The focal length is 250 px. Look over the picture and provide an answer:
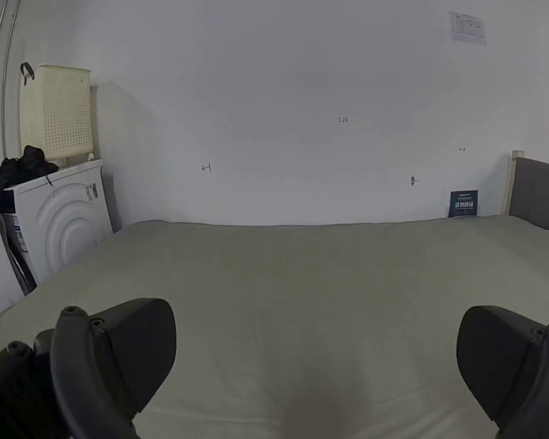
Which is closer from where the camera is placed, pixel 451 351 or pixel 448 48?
pixel 451 351

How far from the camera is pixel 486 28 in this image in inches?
26.92

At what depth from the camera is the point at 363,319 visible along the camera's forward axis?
1.753ft

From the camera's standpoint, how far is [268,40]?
92.0cm

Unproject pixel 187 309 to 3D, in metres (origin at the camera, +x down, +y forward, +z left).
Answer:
(0.234, 0.619, 0.231)

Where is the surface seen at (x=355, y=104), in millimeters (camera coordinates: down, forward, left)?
(-492, 965, -341)

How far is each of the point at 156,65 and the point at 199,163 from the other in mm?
557

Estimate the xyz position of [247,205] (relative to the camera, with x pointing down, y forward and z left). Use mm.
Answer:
(-67, 1195, 127)

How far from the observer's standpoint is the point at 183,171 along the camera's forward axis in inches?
46.83

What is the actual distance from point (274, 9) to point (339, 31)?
0.32 metres

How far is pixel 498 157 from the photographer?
91.6cm

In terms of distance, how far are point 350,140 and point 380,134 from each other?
0.452 feet

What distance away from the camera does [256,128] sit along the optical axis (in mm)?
1067

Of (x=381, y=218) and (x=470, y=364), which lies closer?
(x=470, y=364)

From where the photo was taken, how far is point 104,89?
110.3 centimetres

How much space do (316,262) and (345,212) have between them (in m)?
0.42

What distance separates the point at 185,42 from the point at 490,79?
5.018ft

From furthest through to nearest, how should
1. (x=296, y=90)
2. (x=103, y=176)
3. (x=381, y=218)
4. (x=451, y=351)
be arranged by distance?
(x=103, y=176) → (x=381, y=218) → (x=296, y=90) → (x=451, y=351)

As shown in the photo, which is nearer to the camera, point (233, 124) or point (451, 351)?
point (451, 351)

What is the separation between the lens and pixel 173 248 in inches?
37.84

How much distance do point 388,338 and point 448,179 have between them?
92.2 cm

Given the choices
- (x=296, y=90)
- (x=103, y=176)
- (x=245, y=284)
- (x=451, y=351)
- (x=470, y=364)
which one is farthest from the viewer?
(x=103, y=176)

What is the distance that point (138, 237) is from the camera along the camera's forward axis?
1060 mm
